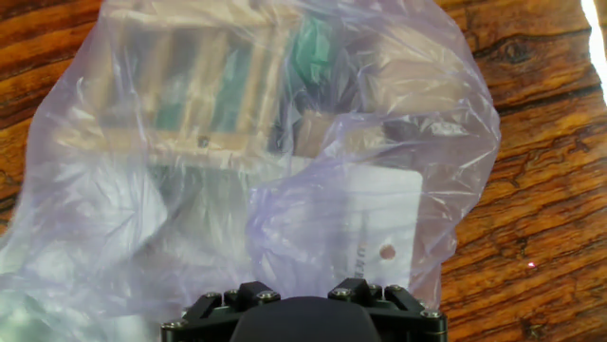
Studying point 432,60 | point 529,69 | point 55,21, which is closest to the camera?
point 432,60

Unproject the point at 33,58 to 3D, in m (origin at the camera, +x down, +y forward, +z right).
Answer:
(-0.097, 0.351, -0.224)

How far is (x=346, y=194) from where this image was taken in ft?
0.89

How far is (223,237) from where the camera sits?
29.9cm

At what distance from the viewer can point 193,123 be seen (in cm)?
28.2

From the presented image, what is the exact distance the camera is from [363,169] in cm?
27.2

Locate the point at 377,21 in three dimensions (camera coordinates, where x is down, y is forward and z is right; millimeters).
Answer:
(-100, 275, 45)

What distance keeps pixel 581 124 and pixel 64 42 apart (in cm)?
45.1

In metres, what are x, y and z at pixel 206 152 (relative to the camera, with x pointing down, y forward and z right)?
(-0.016, 0.274, -0.065)

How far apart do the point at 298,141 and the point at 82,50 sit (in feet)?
0.63

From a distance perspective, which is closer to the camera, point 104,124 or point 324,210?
point 324,210

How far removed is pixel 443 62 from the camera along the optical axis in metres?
0.27

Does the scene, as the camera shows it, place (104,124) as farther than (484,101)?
Yes

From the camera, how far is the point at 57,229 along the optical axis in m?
0.31

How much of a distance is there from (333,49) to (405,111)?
0.06 meters

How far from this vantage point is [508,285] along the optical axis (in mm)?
390

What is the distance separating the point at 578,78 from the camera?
1.257 ft

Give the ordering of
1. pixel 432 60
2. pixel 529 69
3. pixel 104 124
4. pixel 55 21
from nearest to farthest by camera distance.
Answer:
pixel 432 60 < pixel 104 124 < pixel 55 21 < pixel 529 69

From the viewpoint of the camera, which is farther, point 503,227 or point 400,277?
point 503,227

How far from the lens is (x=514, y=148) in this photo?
383mm

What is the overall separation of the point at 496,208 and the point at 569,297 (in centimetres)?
11.0

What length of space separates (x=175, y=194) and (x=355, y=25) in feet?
0.54

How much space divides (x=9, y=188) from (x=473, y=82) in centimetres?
36.8
